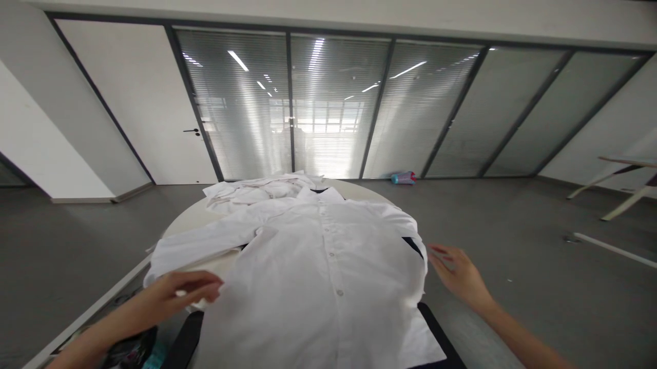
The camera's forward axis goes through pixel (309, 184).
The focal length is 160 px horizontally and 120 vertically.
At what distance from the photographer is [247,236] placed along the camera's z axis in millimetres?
437

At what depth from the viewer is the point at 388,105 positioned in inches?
85.87

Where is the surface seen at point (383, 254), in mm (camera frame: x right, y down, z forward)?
(179, 223, 391)

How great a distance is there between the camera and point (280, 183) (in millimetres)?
740

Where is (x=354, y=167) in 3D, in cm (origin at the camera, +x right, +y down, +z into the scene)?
(71.2, -35.6, 259.2)

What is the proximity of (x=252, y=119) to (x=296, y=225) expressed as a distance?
12.448 feet

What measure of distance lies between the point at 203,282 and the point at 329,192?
512 millimetres

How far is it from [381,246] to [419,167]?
8.454ft

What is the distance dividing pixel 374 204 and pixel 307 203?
0.250 metres

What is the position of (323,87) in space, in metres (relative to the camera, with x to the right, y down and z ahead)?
(0.373, -3.350, 4.231)

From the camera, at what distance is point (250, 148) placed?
3084 millimetres

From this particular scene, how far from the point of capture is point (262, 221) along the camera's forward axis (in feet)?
1.689

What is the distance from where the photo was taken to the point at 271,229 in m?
0.479

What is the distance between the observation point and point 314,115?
503.9 cm

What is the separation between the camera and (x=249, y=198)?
2.133 feet

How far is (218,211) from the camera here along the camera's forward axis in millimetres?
601
